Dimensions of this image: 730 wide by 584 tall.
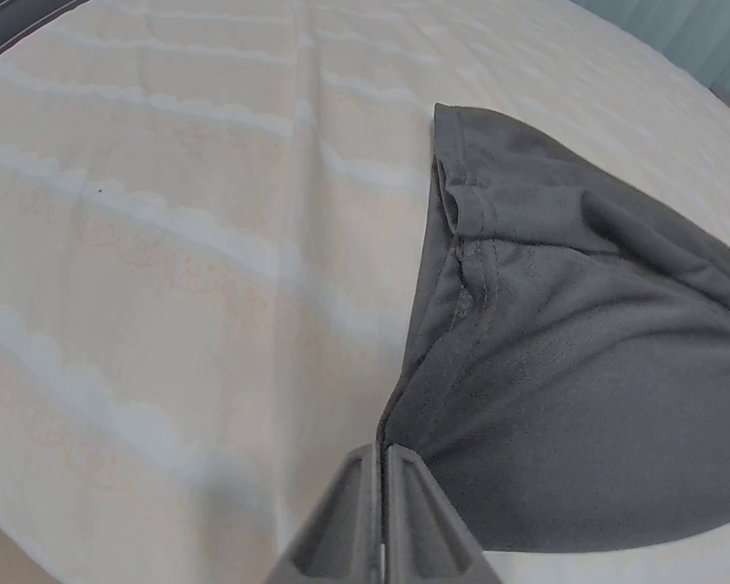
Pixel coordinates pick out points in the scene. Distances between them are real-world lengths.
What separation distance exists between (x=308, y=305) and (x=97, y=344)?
3.26 inches

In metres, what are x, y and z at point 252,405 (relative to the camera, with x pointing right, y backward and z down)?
(-0.037, -0.099, 0.037)

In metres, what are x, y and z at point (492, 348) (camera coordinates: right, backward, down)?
(0.047, -0.113, 0.021)

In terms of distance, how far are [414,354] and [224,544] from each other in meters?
0.089

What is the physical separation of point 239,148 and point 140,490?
15.3cm

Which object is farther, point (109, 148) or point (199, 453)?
point (109, 148)

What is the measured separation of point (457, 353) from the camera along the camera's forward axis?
0.359 feet

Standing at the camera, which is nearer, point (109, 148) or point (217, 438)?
point (217, 438)

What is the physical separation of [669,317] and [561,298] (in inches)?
3.14

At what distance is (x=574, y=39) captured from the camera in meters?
0.381

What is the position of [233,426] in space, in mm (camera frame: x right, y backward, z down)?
(-43, -95, 43)

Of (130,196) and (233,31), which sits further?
(233,31)

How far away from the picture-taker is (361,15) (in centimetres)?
25.8

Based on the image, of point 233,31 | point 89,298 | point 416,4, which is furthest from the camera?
point 416,4

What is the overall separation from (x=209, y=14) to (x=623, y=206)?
0.403 meters

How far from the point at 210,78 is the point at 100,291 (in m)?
0.163

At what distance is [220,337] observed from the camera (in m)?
0.107

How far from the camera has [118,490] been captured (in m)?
0.080

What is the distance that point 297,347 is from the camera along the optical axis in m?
0.109

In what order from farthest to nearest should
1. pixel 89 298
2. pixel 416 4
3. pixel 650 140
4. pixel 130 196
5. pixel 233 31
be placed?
pixel 416 4 > pixel 650 140 > pixel 233 31 > pixel 130 196 > pixel 89 298

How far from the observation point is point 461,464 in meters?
0.098

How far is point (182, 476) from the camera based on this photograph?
8.6cm

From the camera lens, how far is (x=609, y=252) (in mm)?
149
